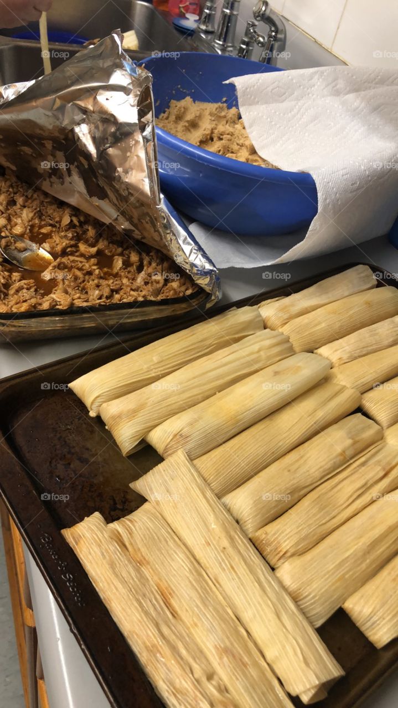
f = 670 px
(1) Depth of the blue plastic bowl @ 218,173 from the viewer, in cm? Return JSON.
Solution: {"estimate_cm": 78.9}
